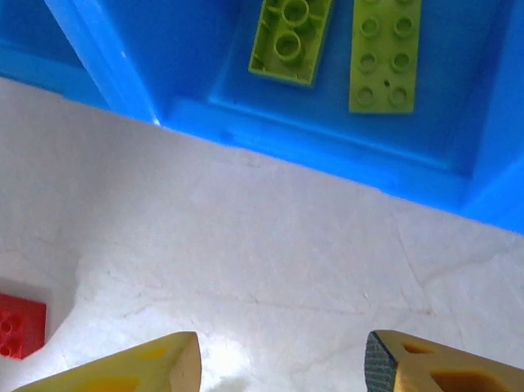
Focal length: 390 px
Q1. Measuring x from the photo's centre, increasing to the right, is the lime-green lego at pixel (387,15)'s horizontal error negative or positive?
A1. Positive

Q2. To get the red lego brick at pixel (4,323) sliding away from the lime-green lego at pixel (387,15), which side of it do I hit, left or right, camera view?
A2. Right

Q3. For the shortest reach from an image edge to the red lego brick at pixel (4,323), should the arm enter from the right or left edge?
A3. Left

